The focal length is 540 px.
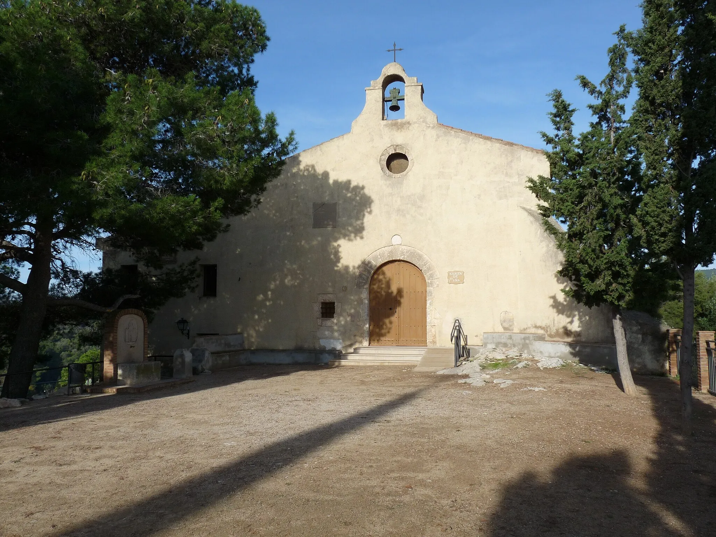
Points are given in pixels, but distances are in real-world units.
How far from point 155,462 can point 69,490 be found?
860mm

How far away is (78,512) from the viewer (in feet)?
12.9

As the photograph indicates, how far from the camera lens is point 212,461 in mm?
5133

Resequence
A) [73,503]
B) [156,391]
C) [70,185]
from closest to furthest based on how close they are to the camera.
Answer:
[73,503] < [70,185] < [156,391]

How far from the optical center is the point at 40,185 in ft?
26.5

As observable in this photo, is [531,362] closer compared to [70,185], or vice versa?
[70,185]

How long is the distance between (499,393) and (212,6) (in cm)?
985

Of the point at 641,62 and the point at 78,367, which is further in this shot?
the point at 78,367

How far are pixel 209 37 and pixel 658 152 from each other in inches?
333

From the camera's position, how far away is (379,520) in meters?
3.71

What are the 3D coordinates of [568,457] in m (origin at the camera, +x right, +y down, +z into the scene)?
(2.00, 1.80, 5.14)

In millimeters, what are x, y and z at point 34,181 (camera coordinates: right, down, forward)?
(-4794, -1283, 8031)

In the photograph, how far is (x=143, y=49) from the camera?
35.0ft

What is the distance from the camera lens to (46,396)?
9.73 meters

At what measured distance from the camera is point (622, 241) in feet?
25.8

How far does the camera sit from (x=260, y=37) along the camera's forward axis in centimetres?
1179

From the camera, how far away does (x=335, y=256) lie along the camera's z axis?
1446 centimetres

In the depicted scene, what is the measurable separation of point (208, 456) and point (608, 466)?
12.3 ft

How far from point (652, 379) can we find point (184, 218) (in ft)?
29.6

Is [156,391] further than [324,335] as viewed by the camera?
No

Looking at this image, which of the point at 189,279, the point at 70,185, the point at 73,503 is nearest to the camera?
the point at 73,503

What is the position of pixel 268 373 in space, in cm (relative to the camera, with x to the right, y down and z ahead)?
(-203, 239, 1234)

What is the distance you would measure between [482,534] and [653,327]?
8.98 metres
